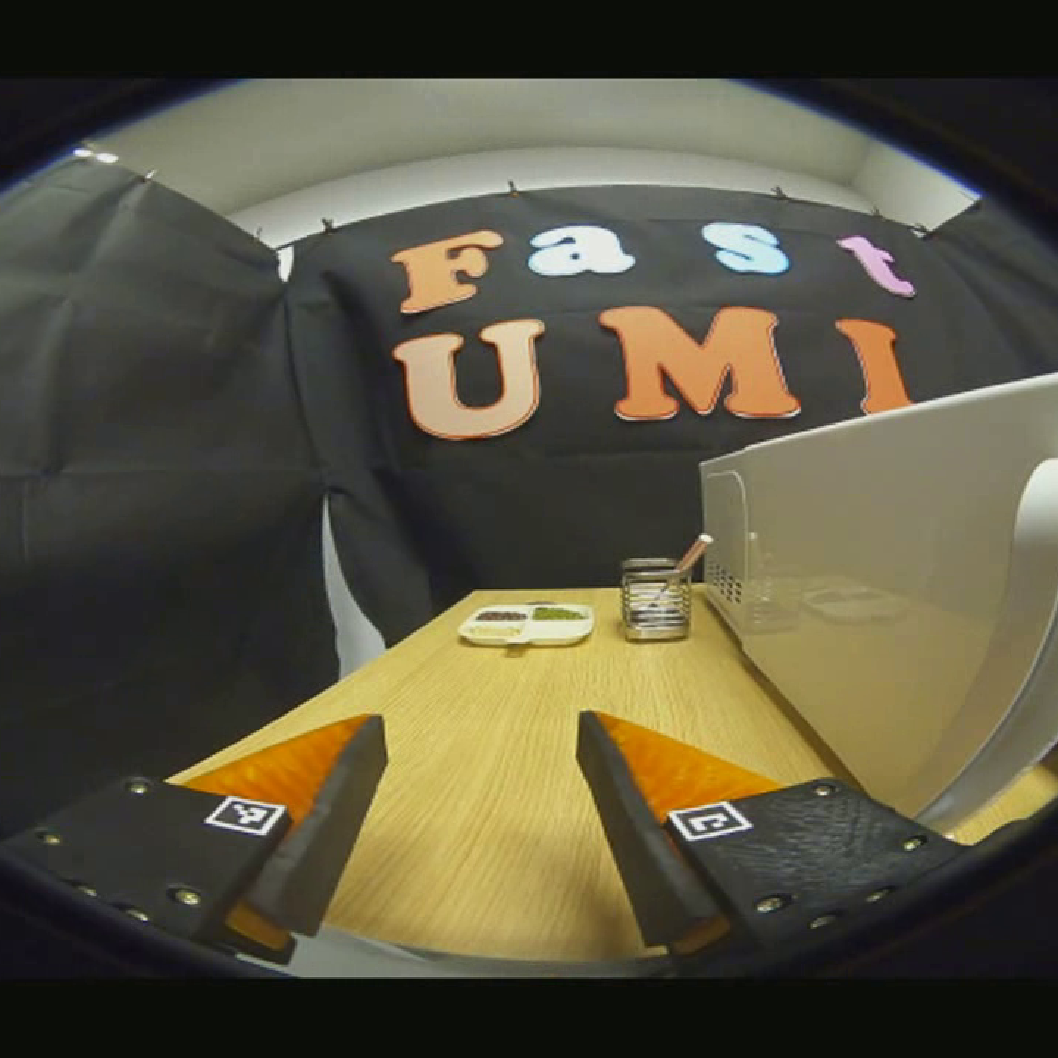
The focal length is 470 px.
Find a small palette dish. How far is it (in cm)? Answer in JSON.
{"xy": [547, 622], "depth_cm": 59.2}
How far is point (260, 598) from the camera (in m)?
0.855
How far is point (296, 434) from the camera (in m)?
1.004
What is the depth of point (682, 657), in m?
0.444
